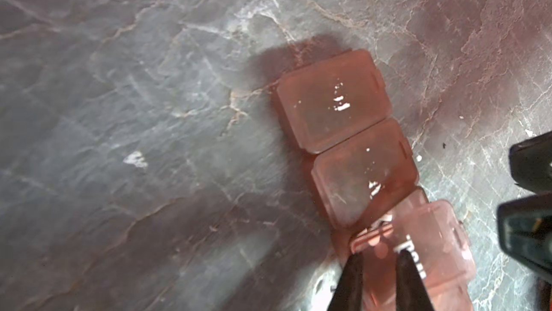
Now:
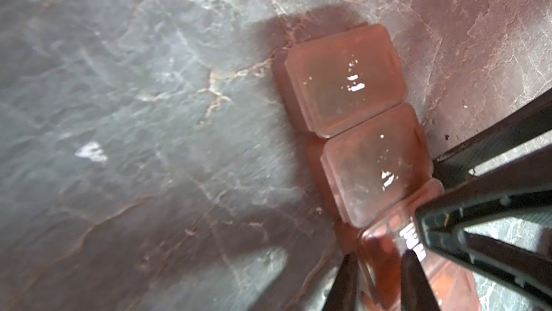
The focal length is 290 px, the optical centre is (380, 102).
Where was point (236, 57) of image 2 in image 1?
[252, 78]
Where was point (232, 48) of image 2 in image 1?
[249, 70]
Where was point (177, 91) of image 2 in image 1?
[203, 108]
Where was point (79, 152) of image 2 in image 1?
[126, 160]
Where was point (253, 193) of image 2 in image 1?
[267, 196]
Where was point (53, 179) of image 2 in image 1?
[106, 181]
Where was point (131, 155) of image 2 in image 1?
[166, 162]
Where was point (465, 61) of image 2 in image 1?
[460, 75]
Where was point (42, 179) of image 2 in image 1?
[98, 182]
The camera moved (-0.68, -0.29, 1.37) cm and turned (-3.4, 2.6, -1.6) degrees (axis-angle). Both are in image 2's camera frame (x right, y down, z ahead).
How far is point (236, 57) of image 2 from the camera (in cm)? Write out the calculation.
Same point in image 1: (252, 78)
Lens distortion: small
With the camera's turn undone = (252, 78) rotated by (3.4, -2.6, 1.6) degrees = (236, 56)
Parallax in y = 56 - 57 = -1 px, too small to triangulate
Depth by eye: about 9.8 cm
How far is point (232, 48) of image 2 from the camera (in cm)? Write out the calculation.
Same point in image 1: (249, 70)
Lens distortion: small
With the camera's turn undone = (249, 70) rotated by (3.4, -2.6, 1.6) degrees = (233, 48)
Parallax in x = 233 - 232 = 1 px, too small to triangulate
Depth by eye: about 9.8 cm
